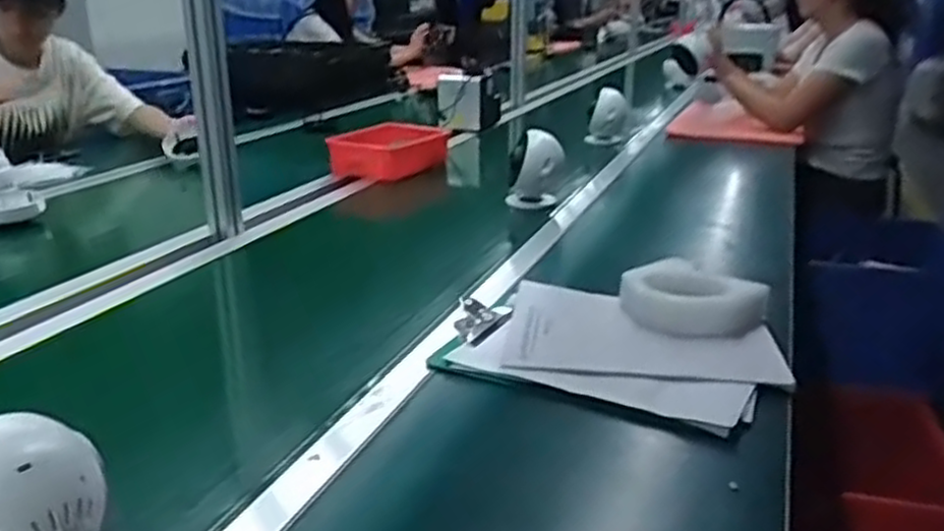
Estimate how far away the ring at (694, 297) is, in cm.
95.7
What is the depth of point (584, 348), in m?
0.851
